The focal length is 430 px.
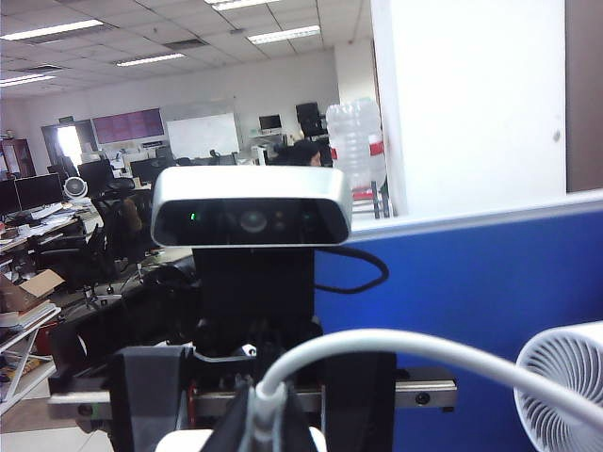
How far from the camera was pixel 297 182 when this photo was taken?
0.166 metres

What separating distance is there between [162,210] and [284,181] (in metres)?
0.047

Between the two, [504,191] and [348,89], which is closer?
[504,191]

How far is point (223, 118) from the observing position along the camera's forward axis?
6.320 metres

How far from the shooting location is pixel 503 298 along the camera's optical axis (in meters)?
0.636

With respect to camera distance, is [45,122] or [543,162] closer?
[543,162]

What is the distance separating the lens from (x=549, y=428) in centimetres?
55.1

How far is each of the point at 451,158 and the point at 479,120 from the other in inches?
6.42

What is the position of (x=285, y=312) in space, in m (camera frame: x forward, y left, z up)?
(0.198, 0.010, -0.041)

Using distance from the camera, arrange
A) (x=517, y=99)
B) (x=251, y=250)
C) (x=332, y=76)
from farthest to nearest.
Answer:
(x=332, y=76) > (x=517, y=99) > (x=251, y=250)

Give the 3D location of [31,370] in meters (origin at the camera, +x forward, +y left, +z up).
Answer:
(2.932, 1.879, -0.996)

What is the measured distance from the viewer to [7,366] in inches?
108.69

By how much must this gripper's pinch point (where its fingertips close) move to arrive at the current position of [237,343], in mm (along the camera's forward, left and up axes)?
(103, 23, -18)

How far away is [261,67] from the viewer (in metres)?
6.343

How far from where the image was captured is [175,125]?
6.350 m

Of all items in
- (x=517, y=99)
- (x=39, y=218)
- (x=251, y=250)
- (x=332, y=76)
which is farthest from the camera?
(x=332, y=76)

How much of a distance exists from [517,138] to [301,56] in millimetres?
5294

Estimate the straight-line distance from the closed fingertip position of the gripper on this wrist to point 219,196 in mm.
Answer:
83

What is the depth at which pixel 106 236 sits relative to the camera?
4285 millimetres

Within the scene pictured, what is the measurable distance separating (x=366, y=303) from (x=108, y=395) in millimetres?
485

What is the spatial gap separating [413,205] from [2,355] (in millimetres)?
2804

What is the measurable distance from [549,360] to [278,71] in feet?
20.813

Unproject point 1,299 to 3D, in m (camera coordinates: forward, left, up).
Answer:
(2.964, 2.109, -0.520)

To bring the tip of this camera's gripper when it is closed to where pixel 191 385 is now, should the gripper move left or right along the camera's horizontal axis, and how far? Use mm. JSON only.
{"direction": "left", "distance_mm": 41}

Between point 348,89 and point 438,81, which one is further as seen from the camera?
point 348,89

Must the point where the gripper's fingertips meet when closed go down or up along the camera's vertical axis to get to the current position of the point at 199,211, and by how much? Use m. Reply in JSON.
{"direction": "up", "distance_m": 0.042}

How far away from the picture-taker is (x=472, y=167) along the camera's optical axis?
1597 mm
